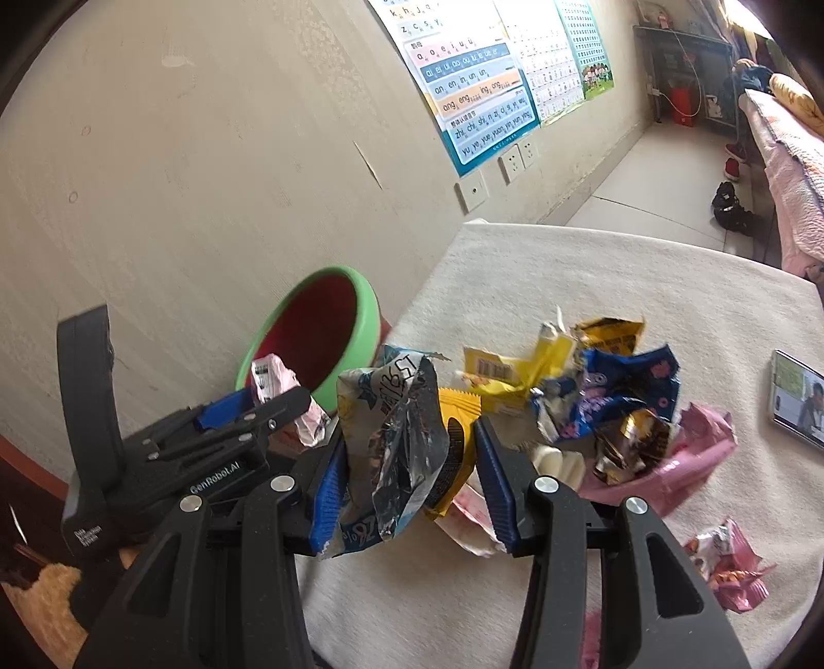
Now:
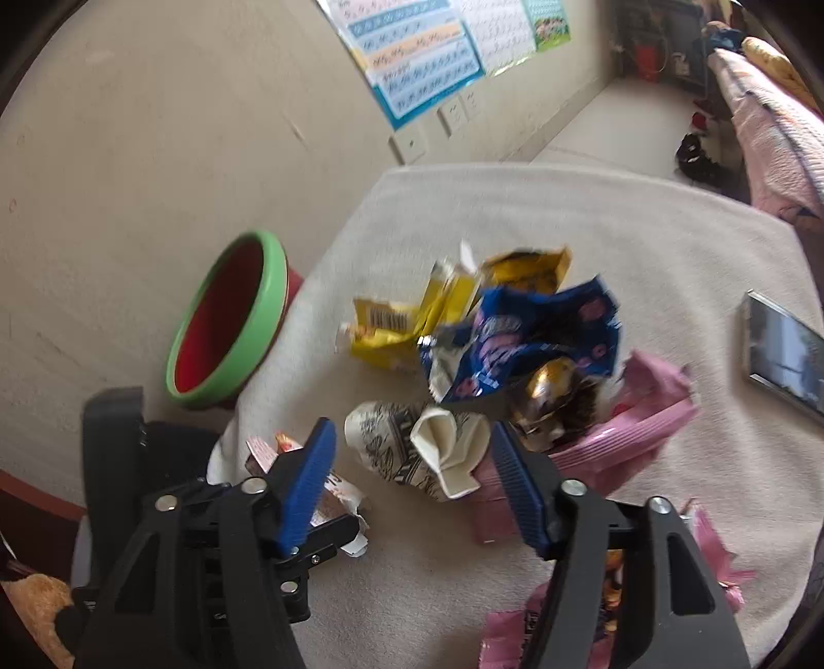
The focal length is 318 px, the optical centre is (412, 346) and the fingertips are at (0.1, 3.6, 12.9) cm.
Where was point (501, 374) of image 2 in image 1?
[593, 420]
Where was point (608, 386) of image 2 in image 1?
[672, 429]
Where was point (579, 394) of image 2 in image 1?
[658, 436]
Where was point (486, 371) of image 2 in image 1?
[582, 418]
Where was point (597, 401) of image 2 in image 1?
[668, 441]
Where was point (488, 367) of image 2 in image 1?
[583, 414]
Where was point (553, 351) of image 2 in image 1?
[635, 402]
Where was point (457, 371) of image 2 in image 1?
[565, 417]
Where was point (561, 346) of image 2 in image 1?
[637, 398]
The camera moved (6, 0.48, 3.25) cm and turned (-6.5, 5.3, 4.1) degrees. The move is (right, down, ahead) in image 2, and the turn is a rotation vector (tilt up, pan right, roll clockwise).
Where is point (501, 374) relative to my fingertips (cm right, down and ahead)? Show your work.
In image 1: (593, 420)
Lens distortion: too large to triangulate
Depth ≈ 17.2 cm
Right of the camera = (x - centre x) · depth / focal length = (501 - 412) · 17.2 / 318 = 4.8 cm
Down from the camera = (y - centre y) · depth / focal length = (374 - 346) · 17.2 / 318 = 1.5 cm
From the fingertips = (right, down, depth) - fingertips = (4.8, 1.5, 17.2) - (0.1, 3.6, 12.9) = (4.7, -2.1, 4.3) cm
Between the fingers? no
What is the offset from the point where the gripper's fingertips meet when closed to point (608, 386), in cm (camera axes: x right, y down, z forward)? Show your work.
In image 1: (672, 429)
Lens distortion: too large to triangulate
Depth ≈ 16.7 cm
Right of the camera ≈ 12.0 cm
Down from the camera ≈ 2.4 cm
From the fingertips = (right, down, depth) - fingertips = (12.0, 2.4, 16.7) - (0.1, 3.6, 12.9) = (11.9, -1.2, 3.8) cm
Between the fingers? no
